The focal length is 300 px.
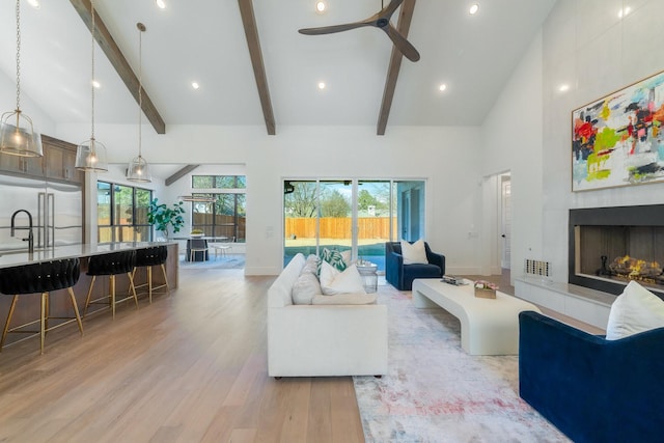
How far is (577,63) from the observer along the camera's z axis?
4211mm

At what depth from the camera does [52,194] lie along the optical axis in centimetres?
568

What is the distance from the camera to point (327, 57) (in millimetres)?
5371

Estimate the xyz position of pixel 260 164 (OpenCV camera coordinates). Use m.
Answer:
(-1.62, -1.30, 6.81)

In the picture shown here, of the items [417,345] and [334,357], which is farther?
[417,345]

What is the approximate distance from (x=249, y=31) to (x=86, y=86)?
3783mm

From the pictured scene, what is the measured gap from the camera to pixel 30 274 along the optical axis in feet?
9.32

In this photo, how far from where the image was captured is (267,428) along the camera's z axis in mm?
1807

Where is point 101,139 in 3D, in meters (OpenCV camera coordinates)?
(-5.24, -1.86, 6.77)

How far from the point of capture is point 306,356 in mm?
2318

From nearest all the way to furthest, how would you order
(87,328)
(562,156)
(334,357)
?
(334,357), (87,328), (562,156)

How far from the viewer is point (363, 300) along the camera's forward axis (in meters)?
2.42

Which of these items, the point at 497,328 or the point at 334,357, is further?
the point at 497,328

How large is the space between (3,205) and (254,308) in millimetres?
4605

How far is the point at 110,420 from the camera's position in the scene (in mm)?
1880

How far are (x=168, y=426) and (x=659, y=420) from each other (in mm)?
2498

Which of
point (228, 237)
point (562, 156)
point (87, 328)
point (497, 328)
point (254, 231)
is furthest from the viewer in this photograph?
point (228, 237)

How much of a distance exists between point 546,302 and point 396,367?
9.89ft

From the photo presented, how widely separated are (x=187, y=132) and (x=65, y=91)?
7.47 feet

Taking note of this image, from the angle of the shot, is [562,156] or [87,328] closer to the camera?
[87,328]

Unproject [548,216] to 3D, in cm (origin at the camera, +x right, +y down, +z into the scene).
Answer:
(348, -8, 479)

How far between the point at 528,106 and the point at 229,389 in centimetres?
617

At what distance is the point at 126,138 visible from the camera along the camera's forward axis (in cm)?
681
